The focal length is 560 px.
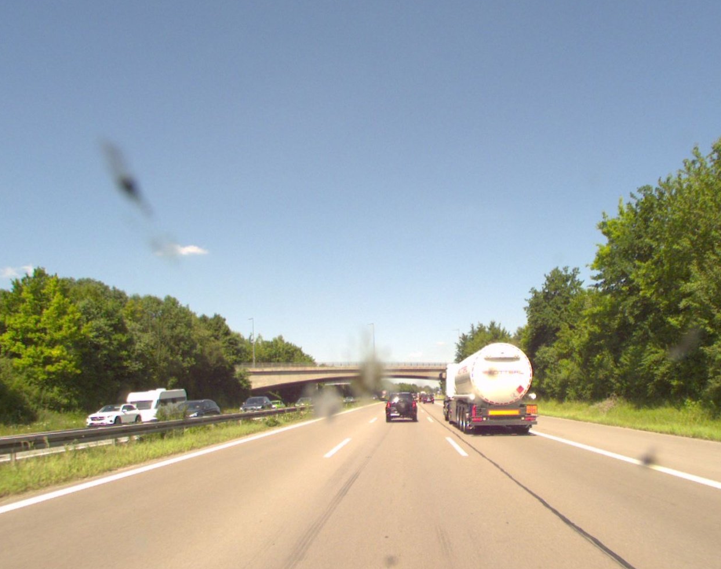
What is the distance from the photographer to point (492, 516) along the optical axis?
253 inches

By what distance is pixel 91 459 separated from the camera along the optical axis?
1203cm

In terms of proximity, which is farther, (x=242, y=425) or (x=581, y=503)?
(x=242, y=425)

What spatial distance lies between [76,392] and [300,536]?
53478 millimetres

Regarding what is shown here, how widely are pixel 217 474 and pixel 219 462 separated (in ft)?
6.79

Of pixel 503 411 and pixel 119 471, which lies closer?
pixel 119 471

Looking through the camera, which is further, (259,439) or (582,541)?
(259,439)

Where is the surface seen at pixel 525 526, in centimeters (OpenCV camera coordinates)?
(183, 262, 573)

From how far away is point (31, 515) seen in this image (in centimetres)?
724

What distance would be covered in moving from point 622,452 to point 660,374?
1826cm

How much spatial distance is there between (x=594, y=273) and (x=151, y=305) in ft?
172

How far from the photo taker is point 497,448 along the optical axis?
14709mm

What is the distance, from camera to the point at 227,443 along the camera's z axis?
1799cm

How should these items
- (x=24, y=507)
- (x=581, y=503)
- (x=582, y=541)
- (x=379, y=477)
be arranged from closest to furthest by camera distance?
(x=582, y=541) → (x=581, y=503) → (x=24, y=507) → (x=379, y=477)

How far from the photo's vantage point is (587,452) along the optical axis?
1323cm

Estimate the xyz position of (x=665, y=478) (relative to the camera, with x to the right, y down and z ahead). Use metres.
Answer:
(5.24, 3.26, 8.90)

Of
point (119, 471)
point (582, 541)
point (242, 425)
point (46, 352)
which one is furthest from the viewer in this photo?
point (46, 352)

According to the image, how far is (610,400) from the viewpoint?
35.3 metres

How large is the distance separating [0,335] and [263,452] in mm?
45289

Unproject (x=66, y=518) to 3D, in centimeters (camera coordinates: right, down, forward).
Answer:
(-375, 296, 700)

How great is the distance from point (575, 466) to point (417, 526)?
20.1 feet

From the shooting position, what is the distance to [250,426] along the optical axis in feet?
76.8

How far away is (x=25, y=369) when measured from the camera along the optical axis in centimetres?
4849
